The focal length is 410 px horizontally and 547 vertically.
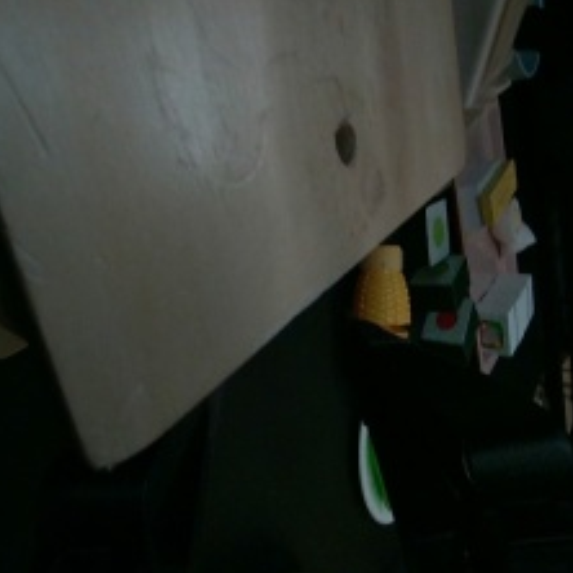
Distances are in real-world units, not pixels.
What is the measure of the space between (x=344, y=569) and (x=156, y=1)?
285mm

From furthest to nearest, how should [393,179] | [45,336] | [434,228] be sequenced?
[434,228] > [393,179] > [45,336]

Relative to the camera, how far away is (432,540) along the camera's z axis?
0.102 meters

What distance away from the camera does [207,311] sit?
69 millimetres

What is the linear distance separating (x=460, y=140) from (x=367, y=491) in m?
0.205

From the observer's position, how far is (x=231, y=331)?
0.073 meters

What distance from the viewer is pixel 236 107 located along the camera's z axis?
7.3cm

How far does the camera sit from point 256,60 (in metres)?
0.076

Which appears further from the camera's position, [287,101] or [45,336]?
[287,101]

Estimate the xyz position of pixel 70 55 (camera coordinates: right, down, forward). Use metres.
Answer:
(-0.029, -0.023, 0.053)

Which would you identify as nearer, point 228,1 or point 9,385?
point 228,1

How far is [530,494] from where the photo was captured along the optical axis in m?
0.073

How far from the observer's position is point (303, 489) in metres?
0.246

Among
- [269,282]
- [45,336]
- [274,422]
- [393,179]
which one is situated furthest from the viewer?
[274,422]

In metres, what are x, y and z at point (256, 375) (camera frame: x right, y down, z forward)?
(-0.016, 0.036, 0.218)

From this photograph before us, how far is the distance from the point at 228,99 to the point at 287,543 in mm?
215

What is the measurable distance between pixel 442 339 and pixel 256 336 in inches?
11.77

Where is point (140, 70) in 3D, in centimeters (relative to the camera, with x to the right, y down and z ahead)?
(-2.2, -2.4, 6.0)

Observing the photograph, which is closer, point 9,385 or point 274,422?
point 9,385

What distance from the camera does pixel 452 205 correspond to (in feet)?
1.299

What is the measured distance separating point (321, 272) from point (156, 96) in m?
0.045

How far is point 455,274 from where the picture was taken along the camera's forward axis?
32.2 cm
